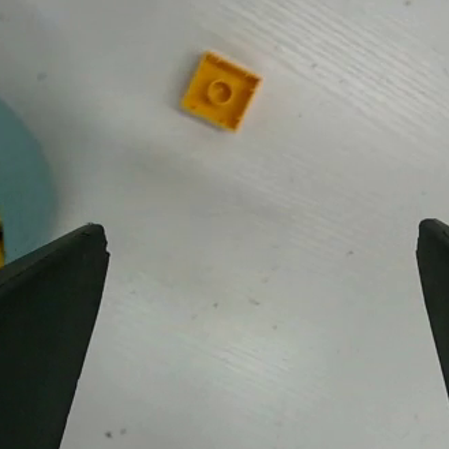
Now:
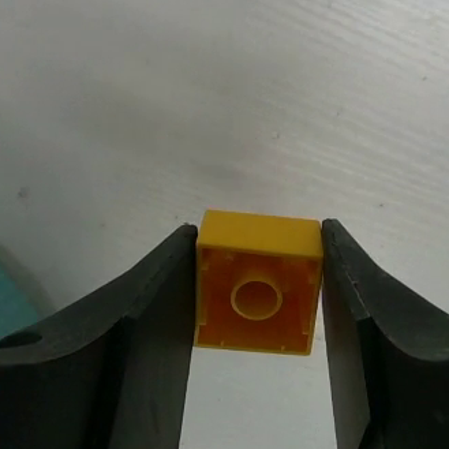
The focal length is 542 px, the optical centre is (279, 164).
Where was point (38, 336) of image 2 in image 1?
on the gripper
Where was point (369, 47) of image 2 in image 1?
[302, 2]
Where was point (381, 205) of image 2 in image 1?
[301, 115]
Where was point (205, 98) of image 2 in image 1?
[187, 22]
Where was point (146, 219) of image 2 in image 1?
[132, 105]
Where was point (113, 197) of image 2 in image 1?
[110, 86]
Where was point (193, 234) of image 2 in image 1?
on the gripper
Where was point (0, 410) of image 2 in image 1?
on the gripper
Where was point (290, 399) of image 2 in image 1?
[222, 259]
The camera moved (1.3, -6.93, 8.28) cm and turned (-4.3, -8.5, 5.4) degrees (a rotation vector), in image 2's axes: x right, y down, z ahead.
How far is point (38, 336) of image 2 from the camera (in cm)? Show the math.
In image 1: it moves with the camera, so can't triangulate
Depth ≈ 7.3 cm
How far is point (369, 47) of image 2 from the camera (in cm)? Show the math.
In image 1: (302, 2)
Lens distortion: small
Corrected for the turn = (302, 2) rotated by (4.3, 8.5, -5.4) degrees = (367, -52)
Parallax in y = -52 - 47 = -99 px
Pixels from centre = -52 - 164 = -216 px
Depth = (focal length * move down - pixels from centre * move ahead) / parallax = (542 * (-6.93) - (-216) * 8.28) / (-99) = (-3756.06 - (-1788.48)) / (-99) = -1967.58 / (-99) = 19.9 cm
